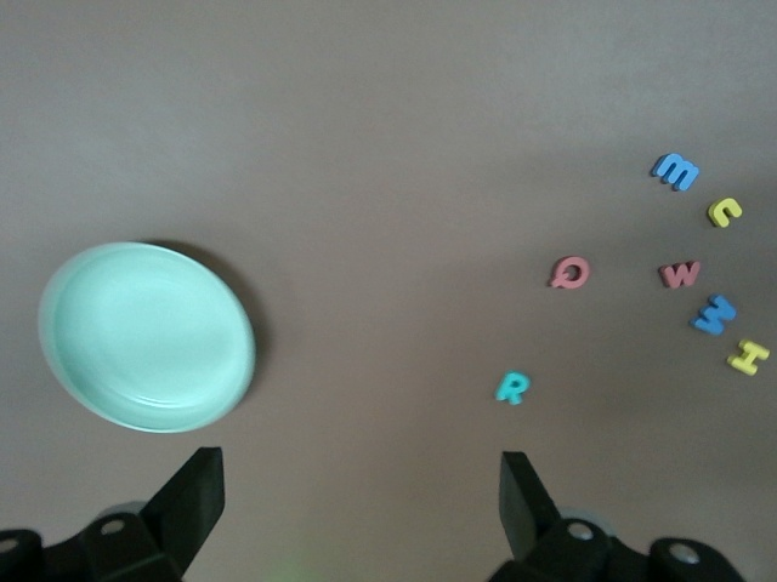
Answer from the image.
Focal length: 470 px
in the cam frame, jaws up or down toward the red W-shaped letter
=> up
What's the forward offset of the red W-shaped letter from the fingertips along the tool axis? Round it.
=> 0.31 m
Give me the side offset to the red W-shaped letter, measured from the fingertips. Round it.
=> right by 0.30 m
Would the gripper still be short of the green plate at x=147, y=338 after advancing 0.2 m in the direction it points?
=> yep
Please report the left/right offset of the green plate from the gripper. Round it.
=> left by 0.24 m
